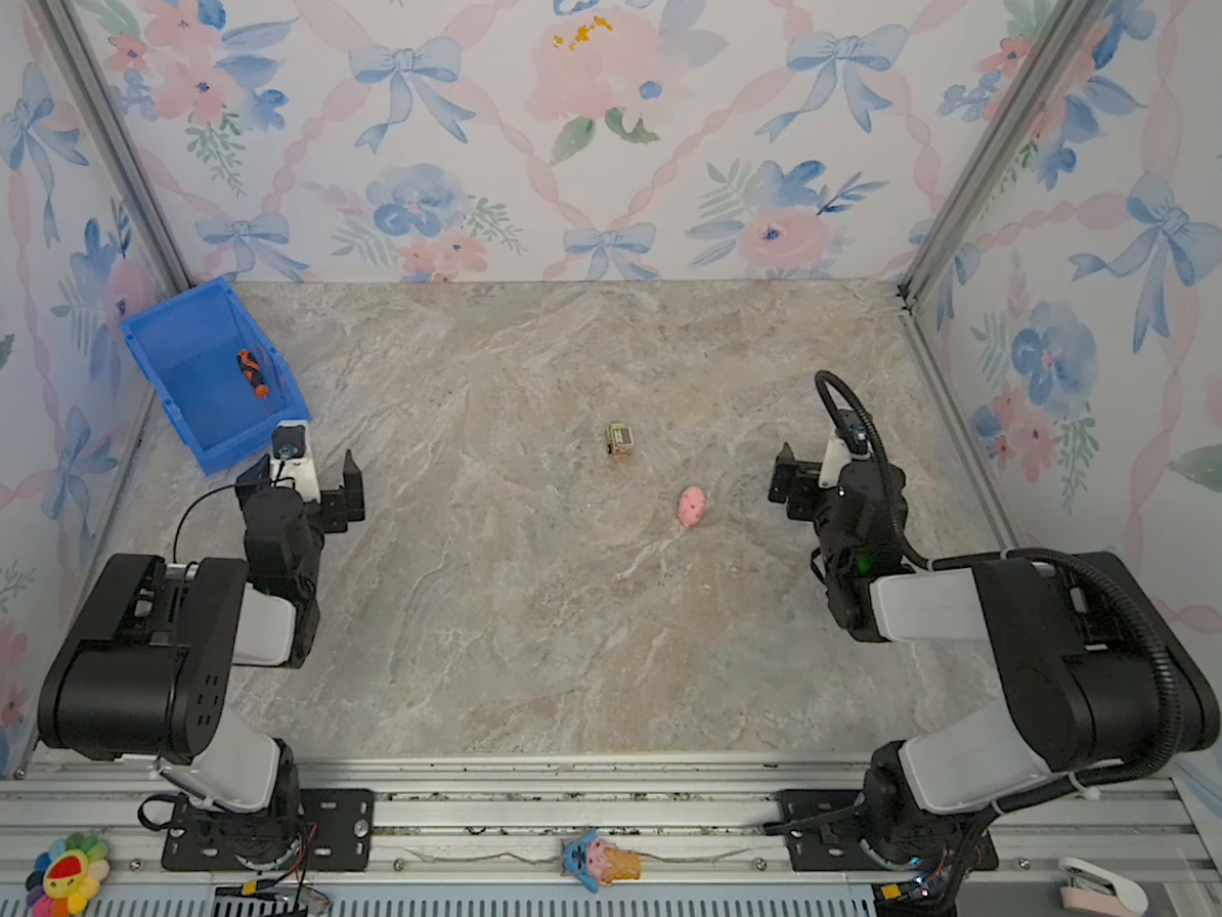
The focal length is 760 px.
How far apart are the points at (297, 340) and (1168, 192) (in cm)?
107.5
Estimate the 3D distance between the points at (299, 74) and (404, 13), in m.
0.16
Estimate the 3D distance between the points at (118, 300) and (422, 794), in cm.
76.9
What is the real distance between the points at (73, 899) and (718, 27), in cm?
115.2
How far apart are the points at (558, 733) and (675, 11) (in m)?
0.84
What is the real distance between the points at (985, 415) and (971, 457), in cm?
7.2
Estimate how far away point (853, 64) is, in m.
0.97
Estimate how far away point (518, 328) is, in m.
1.18
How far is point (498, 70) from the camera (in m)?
0.98
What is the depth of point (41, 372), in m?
0.89
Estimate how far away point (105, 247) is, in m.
1.05
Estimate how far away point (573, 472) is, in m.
1.02
